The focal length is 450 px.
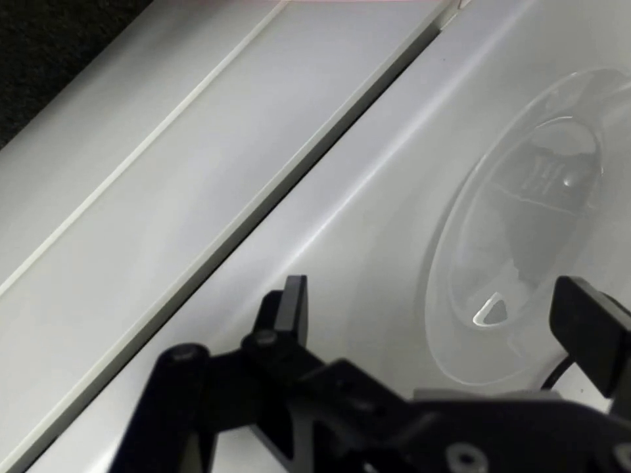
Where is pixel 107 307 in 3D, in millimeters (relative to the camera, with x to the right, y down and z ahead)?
(-112, 39, 250)

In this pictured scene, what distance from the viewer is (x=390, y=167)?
0.608 ft

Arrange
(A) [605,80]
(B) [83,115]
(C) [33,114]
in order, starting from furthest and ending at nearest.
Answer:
(C) [33,114], (B) [83,115], (A) [605,80]

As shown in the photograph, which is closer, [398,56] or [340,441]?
[340,441]

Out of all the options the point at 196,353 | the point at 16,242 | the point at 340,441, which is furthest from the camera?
the point at 16,242

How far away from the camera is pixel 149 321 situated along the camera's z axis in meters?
0.226

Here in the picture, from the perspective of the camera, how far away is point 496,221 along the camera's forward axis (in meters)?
0.235

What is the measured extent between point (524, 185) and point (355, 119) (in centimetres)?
9.7

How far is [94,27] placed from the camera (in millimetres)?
867

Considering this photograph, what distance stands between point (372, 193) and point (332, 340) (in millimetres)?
72

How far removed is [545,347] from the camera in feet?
1.083

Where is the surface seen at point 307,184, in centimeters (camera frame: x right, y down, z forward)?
(-0.3, -2.3, 19.9)

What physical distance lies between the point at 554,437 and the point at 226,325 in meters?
0.130

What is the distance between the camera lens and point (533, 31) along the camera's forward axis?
0.643 feet

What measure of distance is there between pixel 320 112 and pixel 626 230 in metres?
0.246

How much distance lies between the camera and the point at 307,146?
23.0cm

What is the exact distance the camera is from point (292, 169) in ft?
0.755

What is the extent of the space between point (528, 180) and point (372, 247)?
0.335 ft

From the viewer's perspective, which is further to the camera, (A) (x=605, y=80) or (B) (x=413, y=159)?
(A) (x=605, y=80)

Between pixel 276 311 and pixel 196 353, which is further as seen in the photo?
pixel 276 311

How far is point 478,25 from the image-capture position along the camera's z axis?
0.643ft

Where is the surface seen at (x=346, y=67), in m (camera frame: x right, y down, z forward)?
(0.018, -0.095, 0.251)

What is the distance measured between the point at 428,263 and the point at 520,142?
0.076m
